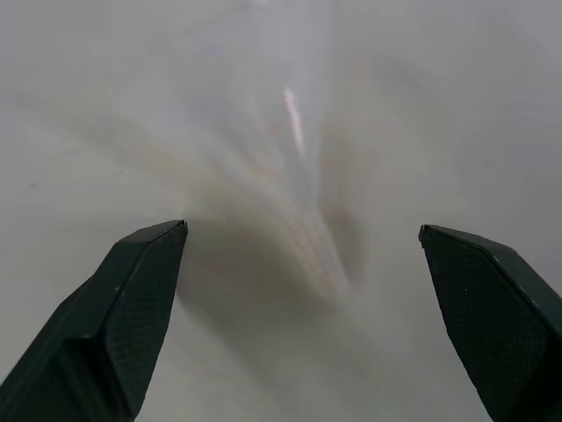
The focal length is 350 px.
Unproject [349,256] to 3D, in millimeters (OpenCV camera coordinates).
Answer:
(21, 13, 106)

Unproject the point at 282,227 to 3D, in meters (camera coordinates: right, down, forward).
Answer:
(0.001, 0.004, 0.104)

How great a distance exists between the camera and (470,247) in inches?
3.03

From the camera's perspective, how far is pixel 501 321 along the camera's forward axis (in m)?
0.07

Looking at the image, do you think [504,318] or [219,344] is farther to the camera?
[219,344]

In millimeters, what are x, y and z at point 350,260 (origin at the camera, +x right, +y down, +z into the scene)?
(21, 15, 106)

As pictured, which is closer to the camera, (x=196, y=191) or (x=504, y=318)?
(x=504, y=318)

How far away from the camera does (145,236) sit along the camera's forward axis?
0.263ft

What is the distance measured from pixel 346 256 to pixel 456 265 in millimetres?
32

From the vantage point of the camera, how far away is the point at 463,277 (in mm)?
79

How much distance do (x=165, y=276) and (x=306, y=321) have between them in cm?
4.5

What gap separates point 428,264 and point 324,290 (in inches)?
1.22

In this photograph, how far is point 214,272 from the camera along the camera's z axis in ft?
0.34

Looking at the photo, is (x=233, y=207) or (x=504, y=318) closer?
(x=504, y=318)

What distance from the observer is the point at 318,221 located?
105 millimetres

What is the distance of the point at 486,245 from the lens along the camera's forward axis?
0.07 meters

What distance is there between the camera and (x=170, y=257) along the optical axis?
0.09m

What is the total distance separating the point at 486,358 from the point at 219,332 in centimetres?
6.7

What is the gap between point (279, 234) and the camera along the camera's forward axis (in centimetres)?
10.4

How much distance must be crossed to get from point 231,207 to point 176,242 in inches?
0.80
